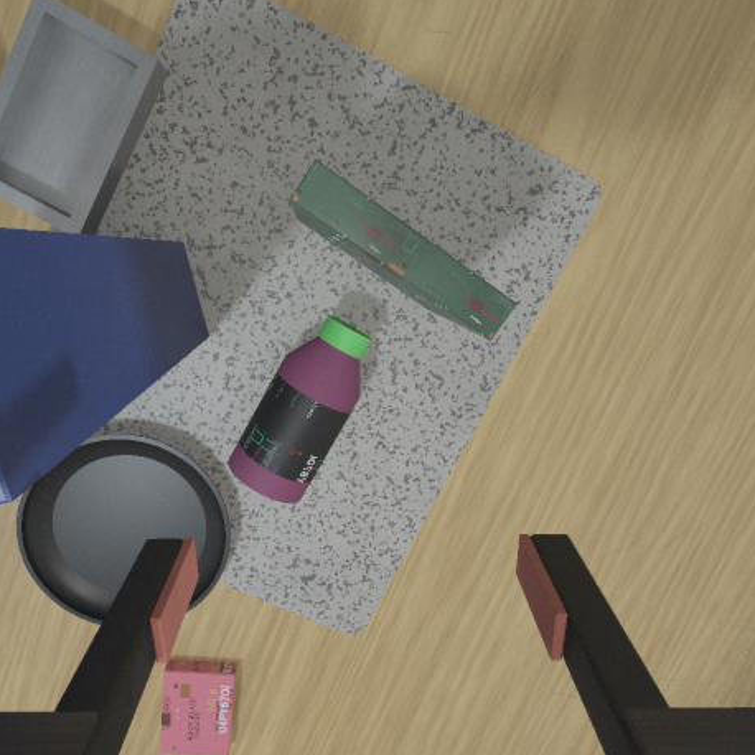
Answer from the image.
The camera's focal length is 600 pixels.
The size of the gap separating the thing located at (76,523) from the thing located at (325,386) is 20mm.
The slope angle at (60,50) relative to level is 0°.
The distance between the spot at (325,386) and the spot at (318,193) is 130mm.
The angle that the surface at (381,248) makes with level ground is 1°.
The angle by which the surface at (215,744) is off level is 0°.
